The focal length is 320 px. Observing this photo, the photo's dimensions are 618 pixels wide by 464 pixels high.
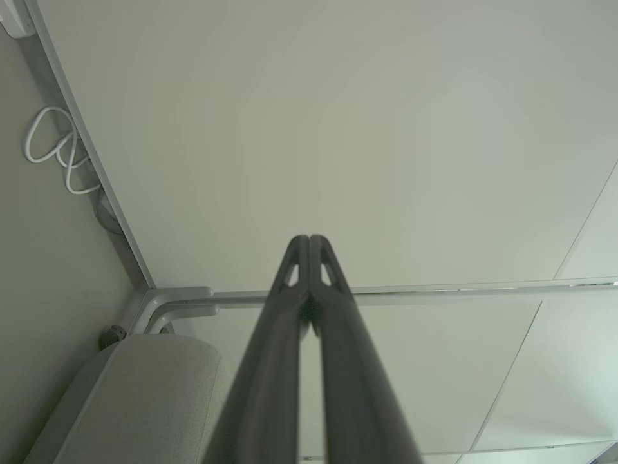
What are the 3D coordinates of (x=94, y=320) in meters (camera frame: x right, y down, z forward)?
(-0.527, 0.218, 0.782)

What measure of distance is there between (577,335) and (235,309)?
114.8cm

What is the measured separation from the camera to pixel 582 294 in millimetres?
903

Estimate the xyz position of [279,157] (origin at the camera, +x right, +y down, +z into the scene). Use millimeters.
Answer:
(-64, -165, 693)

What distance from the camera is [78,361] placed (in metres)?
0.724

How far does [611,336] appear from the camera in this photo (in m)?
1.027

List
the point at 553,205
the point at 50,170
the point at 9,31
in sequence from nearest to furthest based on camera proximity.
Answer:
the point at 9,31 < the point at 50,170 < the point at 553,205

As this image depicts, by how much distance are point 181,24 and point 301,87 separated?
0.239 m

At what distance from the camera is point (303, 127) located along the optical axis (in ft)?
2.147

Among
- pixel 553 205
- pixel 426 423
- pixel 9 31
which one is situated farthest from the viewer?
pixel 426 423

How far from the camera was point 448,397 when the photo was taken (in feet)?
4.108

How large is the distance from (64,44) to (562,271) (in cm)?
131.7

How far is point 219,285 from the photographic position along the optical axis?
36.54 inches

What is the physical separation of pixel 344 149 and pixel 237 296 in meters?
0.545

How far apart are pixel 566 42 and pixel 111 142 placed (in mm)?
934

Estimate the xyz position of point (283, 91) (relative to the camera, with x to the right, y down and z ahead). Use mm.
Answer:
(-50, -277, 613)

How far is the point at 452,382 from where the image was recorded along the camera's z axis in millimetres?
1194

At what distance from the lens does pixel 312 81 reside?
1.972ft

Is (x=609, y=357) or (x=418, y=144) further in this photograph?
(x=609, y=357)

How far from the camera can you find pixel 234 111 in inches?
25.06

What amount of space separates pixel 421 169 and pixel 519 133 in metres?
0.216

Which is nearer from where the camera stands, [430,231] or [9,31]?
[9,31]
